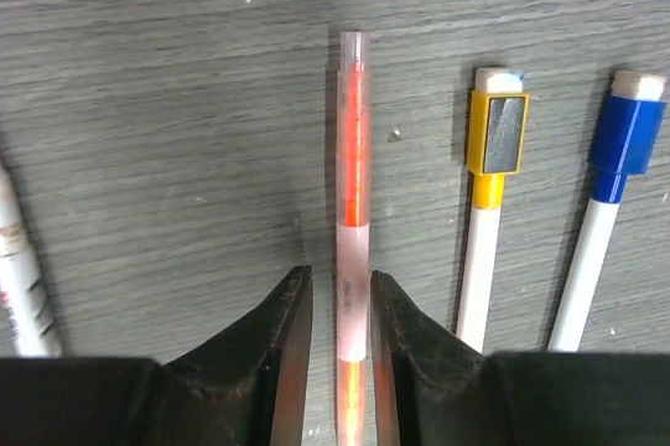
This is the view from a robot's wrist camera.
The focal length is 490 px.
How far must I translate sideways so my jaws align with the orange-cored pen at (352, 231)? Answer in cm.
right 0.4
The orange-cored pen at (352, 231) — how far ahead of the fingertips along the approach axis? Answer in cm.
0.8
